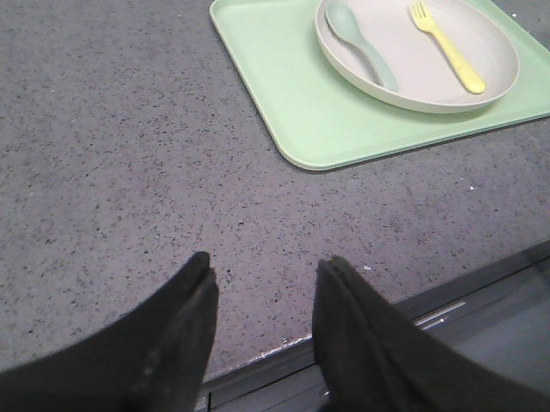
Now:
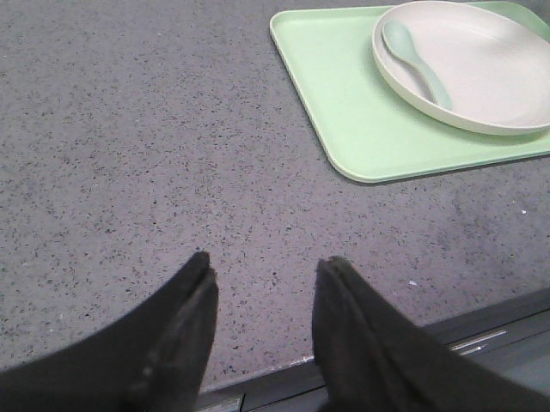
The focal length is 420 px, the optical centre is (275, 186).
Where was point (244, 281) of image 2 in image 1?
hidden
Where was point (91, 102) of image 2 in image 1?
[21, 104]
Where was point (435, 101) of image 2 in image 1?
[381, 84]
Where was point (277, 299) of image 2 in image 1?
[232, 296]
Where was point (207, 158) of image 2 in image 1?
[151, 156]
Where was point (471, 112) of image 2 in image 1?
[417, 92]
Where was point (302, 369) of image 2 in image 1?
[261, 366]
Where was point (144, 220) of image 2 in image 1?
[87, 226]
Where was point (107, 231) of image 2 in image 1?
[47, 241]
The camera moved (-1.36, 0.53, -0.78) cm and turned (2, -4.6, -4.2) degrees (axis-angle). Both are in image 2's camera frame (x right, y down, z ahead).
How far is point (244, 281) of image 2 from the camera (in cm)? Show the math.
Match in image 1: hidden, so can't triangulate
Depth by eye ~ 30.3 cm
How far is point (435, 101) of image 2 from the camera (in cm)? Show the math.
Match in image 1: (381, 84)
Lens distortion: small
Without the rotation = (381, 84) rotated by (-2, 4.6, 4.2) degrees = (424, 106)
Shift in x = 424 - 435 = -11 px
Pixels from centre = 424 - 275 = 149 px
Depth = (focal length * move right - pixels from centre * move ahead) / shift = (420 * (-1.36) - 149 * (-0.78)) / (-11) = (-571.2 - (-116.22)) / (-11) = -454.98 / (-11) = 41.4 cm
